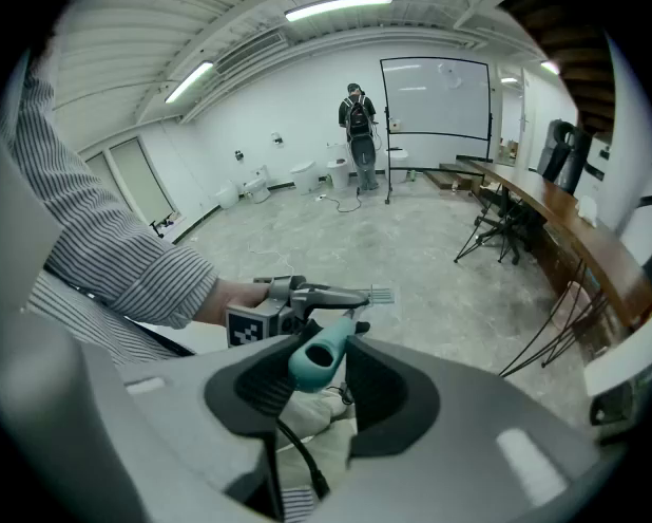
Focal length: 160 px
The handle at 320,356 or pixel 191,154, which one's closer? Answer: The handle at 320,356, it seems.
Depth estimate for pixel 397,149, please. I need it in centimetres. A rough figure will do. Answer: I'd estimate 240 centimetres.
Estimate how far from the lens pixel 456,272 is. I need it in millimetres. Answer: It's about 995 millimetres away.
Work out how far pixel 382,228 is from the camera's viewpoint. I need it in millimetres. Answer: It's 1559 millimetres away.
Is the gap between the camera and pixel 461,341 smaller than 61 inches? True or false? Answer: True.
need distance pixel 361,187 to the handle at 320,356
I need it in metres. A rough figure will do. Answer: It's about 2.76 metres.
